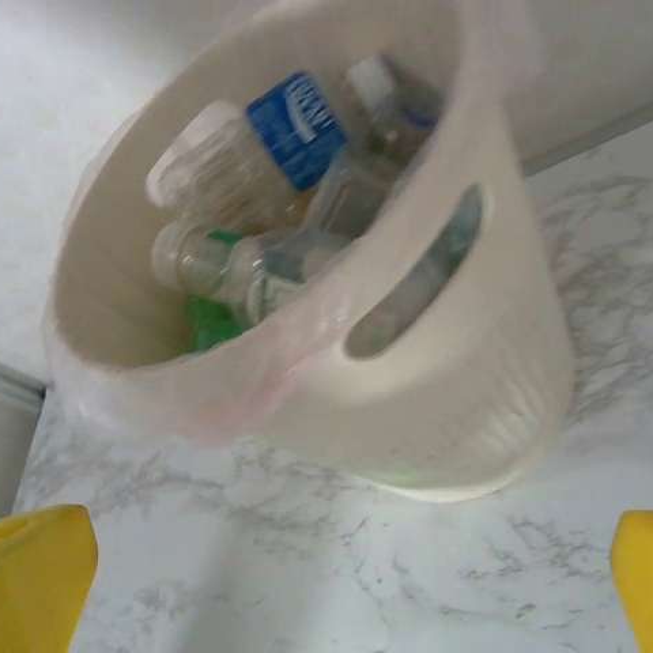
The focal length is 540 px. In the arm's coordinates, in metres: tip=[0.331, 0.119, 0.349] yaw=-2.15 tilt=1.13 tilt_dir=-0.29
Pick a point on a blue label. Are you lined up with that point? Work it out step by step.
Blue label: at (298, 128)
Where the gripper would land if it went straight down: below the picture
Offset right in the picture ≈ -0.080 m
Offset up in the picture ≈ 0.261 m
Picture right, in the arm's axes = (cos(yaw), sin(yaw)) = (cos(-2.15), sin(-2.15)) = (-0.547, -0.837)
Picture up, in the arm's axes = (-sin(yaw), cos(yaw)) = (0.837, -0.547)
Move = offset right * picture right + offset up * picture up = -0.080 * (-0.547, -0.837) + 0.261 * (0.837, -0.547) = (0.262, -0.076) m
Target = tip + move = (0.331, 0.119) + (0.262, -0.076) = (0.593, 0.043) m
Length of the move = sqrt(0.262^2 + (-0.076)^2) = 0.273 m
Lined up (within 0.02 m)? 0.273 >= 0.02, so no
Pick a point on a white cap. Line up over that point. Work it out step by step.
White cap: at (370, 78)
Where the gripper would land if it went straight down: below the picture
Offset right in the picture ≈ -0.037 m
Offset up in the picture ≈ 0.300 m
Picture right, in the arm's axes = (cos(yaw), sin(yaw)) = (cos(-2.15), sin(-2.15)) = (-0.547, -0.837)
Picture up, in the arm's axes = (-sin(yaw), cos(yaw)) = (0.837, -0.547)
Move = offset right * picture right + offset up * picture up = -0.037 * (-0.547, -0.837) + 0.300 * (0.837, -0.547) = (0.271, -0.133) m
Target = tip + move = (0.331, 0.119) + (0.271, -0.133) = (0.602, -0.014) m
Length of the move = sqrt(0.271^2 + (-0.133)^2) = 0.302 m
Already lined up (within 0.02 m)? 0.302 >= 0.02, so no
